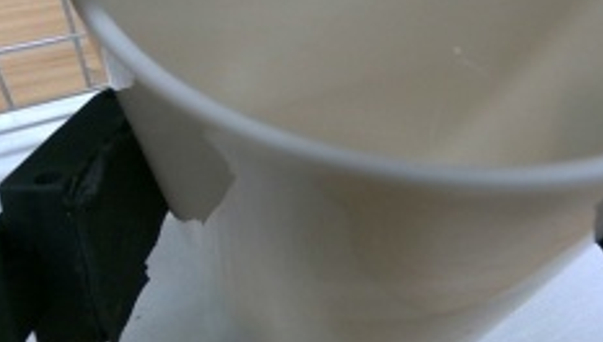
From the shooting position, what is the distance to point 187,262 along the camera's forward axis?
15.1cm

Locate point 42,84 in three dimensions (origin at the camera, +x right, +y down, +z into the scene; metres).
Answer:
(-0.096, -0.032, 0.212)

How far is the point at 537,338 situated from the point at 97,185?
11.6 centimetres

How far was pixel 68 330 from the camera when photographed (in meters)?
0.077

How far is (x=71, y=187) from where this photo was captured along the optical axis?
0.232 ft

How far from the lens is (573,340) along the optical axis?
0.141m

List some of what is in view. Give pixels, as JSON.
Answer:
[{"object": "empty paper cup", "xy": [420, 79]}]

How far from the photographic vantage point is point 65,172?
0.072 metres

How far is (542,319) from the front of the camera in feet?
0.474

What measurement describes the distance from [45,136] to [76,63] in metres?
0.043

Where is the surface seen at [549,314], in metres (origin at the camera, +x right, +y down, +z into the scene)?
(0.065, 0.037, 0.145)

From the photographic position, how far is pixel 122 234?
82mm

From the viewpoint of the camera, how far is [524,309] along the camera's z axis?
0.480 feet

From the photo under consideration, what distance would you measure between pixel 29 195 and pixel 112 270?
17 millimetres
